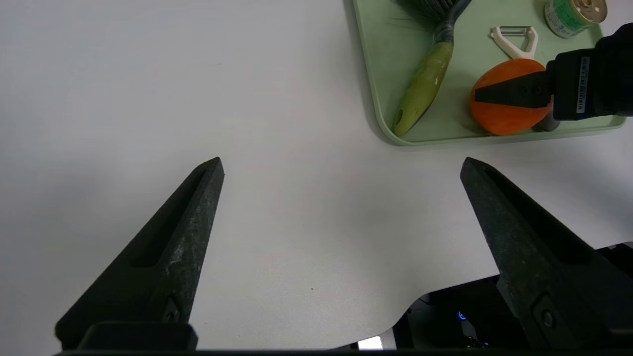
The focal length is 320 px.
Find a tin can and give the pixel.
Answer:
[574,14]

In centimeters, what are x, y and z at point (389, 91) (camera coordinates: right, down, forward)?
(8.0, -8.8, 33.5)

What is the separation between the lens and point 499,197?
0.099 metres

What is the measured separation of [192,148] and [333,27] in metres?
0.192

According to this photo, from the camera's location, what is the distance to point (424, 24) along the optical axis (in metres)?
0.368

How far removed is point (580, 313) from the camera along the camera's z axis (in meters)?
0.068

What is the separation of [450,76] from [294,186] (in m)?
0.226

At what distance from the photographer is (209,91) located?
0.933 feet

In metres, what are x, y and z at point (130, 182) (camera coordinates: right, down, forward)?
(-0.146, 0.006, 0.252)

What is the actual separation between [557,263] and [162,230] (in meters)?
0.100

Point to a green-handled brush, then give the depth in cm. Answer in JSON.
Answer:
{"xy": [424, 84], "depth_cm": 31.6}

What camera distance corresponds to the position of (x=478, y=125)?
1.186 feet

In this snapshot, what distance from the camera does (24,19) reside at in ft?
0.836

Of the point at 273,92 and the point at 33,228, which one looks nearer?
the point at 33,228

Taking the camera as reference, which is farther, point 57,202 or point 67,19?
point 67,19

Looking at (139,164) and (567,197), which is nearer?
(139,164)

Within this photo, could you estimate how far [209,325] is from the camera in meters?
0.247

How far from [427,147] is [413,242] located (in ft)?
0.331

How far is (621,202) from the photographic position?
1.321ft
